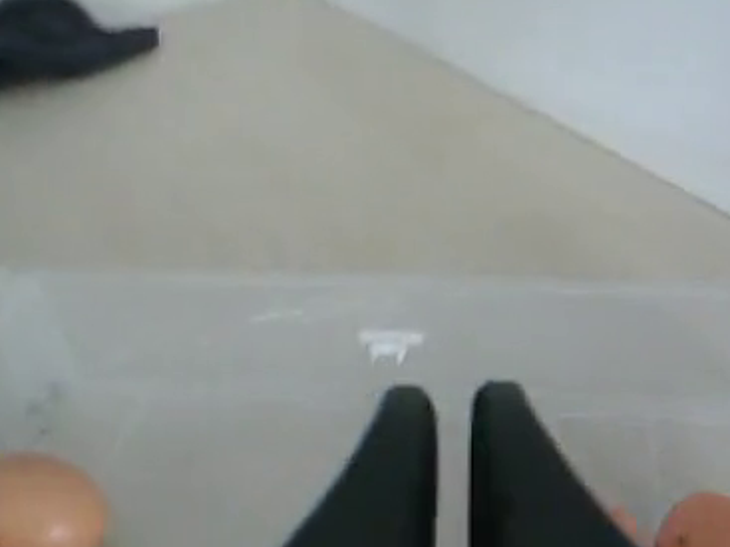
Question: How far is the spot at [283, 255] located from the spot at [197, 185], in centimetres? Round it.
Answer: 11 cm

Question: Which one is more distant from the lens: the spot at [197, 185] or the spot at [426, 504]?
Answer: The spot at [197, 185]

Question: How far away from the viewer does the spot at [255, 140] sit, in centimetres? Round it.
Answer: 71 cm

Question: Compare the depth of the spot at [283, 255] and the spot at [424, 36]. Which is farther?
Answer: The spot at [424, 36]

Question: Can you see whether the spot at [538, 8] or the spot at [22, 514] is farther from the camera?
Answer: The spot at [538, 8]

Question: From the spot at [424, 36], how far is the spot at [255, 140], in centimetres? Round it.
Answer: 19 cm

